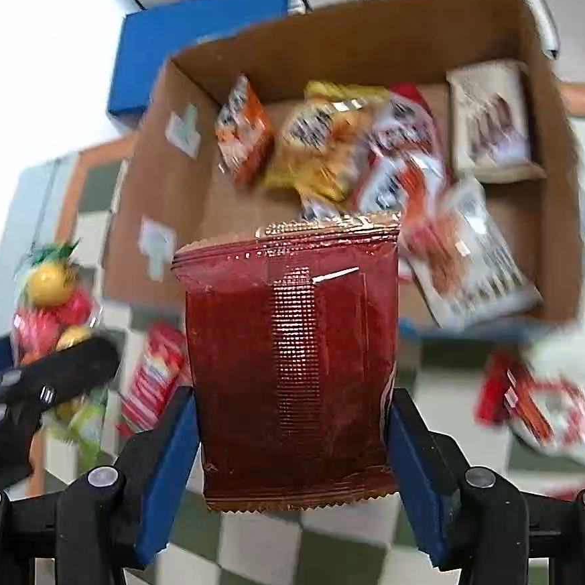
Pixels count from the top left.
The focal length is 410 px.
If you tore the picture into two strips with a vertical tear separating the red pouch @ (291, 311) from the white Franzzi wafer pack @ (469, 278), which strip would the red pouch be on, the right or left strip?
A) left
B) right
A
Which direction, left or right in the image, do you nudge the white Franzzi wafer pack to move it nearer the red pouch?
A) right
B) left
B
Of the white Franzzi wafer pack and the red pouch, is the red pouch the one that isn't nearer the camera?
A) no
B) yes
A
